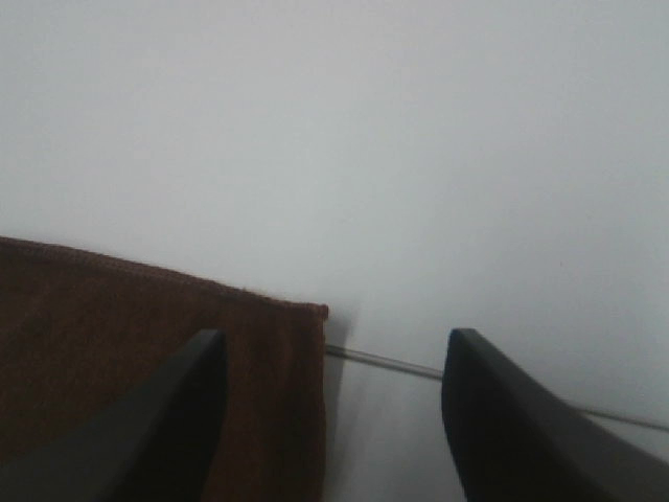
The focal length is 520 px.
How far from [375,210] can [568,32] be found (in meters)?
0.144

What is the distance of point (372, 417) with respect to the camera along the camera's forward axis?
166 mm

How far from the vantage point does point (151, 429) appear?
0.252 feet

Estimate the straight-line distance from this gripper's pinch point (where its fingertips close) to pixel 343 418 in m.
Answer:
0.054

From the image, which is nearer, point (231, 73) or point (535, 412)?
point (535, 412)

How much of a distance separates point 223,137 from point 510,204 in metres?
0.125

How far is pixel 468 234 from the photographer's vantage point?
0.201m

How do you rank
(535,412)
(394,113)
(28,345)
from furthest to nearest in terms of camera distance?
(394,113) > (28,345) > (535,412)

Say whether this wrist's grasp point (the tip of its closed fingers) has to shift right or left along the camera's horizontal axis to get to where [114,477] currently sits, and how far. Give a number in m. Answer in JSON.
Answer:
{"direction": "left", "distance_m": 0.027}

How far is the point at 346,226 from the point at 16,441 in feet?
0.427

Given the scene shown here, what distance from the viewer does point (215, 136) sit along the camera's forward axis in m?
0.232

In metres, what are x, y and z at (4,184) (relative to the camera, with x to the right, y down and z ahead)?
(-0.137, -0.020, 0.220)

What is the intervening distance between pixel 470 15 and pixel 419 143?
92 millimetres

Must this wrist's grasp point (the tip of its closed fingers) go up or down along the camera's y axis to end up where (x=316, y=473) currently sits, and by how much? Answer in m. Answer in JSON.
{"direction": "down", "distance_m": 0.041}

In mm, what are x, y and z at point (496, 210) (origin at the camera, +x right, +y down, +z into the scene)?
(63, -9, 206)

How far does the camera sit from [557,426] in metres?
0.079

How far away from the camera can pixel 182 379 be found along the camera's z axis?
9.2 centimetres

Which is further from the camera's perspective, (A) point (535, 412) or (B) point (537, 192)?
(B) point (537, 192)

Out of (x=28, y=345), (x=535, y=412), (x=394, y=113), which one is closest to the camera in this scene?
(x=535, y=412)

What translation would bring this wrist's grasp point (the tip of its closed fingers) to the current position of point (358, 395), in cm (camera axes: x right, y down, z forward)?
(0.7, 2.2, 4.9)

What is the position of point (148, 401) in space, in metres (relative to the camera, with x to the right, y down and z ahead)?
(-0.030, 0.027, 0.085)

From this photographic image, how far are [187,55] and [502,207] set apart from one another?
168mm

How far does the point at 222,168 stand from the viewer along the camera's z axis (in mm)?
222

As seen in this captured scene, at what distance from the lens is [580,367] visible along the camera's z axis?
0.173 meters

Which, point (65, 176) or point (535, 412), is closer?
point (535, 412)

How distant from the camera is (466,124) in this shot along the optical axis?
0.760 feet

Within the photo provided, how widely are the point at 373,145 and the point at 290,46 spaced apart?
3.04 inches
